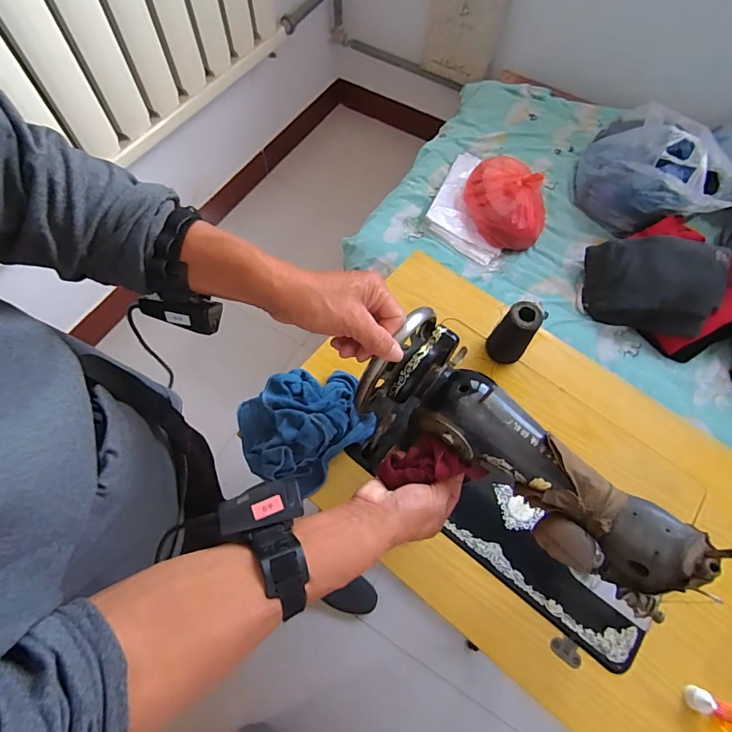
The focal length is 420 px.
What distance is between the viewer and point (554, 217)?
1.135 m

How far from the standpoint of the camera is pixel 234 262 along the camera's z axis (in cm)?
35.1

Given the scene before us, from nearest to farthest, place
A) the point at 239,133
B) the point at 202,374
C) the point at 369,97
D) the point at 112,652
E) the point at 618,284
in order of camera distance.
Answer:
1. the point at 112,652
2. the point at 618,284
3. the point at 202,374
4. the point at 239,133
5. the point at 369,97

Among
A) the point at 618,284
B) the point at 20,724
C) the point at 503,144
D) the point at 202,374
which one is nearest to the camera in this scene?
the point at 20,724

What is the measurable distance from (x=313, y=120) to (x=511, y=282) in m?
1.446

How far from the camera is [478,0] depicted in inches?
52.96

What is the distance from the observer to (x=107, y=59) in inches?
38.36

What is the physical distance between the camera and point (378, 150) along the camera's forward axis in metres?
2.012

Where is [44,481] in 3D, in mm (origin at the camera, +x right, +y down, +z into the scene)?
(-198, 71, 259)

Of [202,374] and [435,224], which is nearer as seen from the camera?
[435,224]

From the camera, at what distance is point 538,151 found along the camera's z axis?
48.21 inches

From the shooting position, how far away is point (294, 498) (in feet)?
1.175

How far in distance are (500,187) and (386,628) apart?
1195 mm

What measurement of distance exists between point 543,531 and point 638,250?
0.804 m

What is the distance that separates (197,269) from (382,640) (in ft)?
3.738

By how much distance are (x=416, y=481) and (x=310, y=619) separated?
914mm

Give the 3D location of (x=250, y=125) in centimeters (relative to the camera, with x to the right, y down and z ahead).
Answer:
(-45.0, -93.9, 164.1)

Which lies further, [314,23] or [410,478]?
[314,23]

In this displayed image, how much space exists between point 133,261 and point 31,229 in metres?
0.067

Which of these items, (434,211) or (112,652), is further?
(434,211)

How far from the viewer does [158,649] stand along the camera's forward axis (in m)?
0.277

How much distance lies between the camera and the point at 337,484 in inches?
22.44

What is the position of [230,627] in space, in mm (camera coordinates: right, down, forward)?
(-96, 185, 298)
